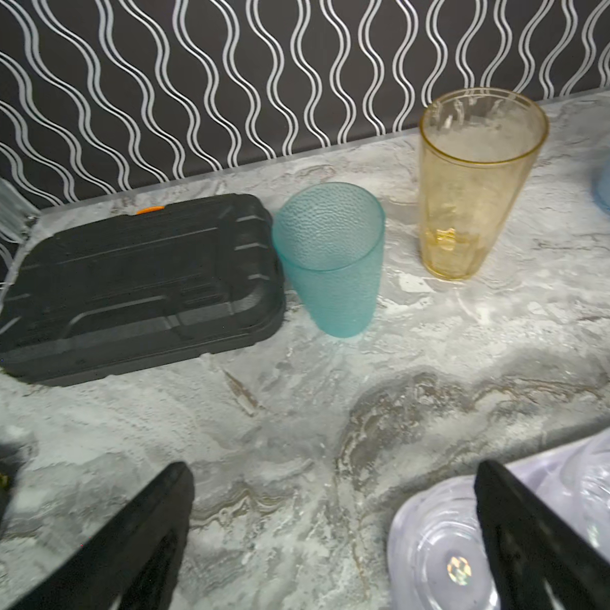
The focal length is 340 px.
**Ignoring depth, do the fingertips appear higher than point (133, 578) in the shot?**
yes

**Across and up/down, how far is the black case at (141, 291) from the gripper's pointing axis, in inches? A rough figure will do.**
6 in to the left, 2 in down

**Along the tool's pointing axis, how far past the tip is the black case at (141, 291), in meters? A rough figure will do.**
roughly 0.19 m

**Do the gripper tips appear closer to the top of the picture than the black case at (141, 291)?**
no

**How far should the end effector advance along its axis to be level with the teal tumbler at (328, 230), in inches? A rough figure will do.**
roughly 8 in

